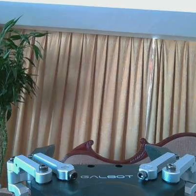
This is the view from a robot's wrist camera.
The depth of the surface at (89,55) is 2.725 m.
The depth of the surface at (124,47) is 2.744 m.
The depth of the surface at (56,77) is 2.686 m.
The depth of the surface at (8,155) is 2.398 m.
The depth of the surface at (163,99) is 2.655 m.
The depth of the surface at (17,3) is 2.000 m.
